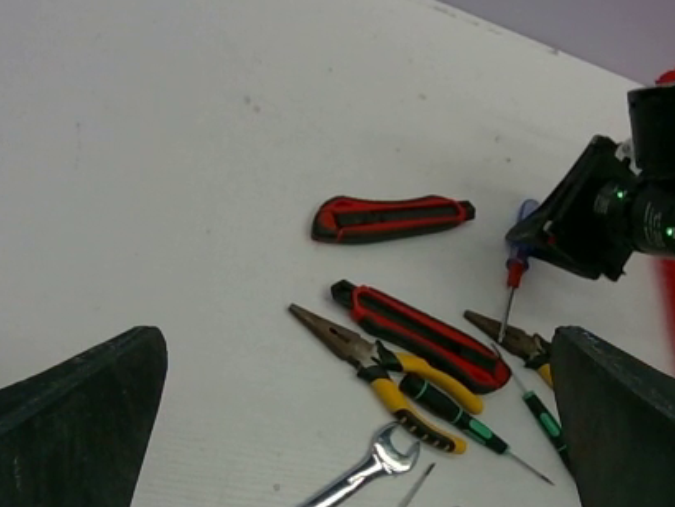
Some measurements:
1. How far does the camera sit from point (60, 496) (centimetres)? A rough figure will do.
10
2. Measure point (56, 178) to point (163, 188), straight line. Report lengths in centimetres. A rough figure will do.
7
3. Where along the depth axis is point (155, 213), counting from the camera (centimetres)? A rough figure will do.
47
4. Let me know the depth of point (114, 74). Report lengths in centimetres. A rough figure will do.
52
5. how about point (73, 219), is it farther than 100cm from the camera
No.
6. If I'm looking through this camera, how far away is point (163, 188) (centimetres)? A rough figure will do.
49
7. If I'm looking through this camera, how far away is point (216, 336) (centimetres)? A rough figure will do.
44
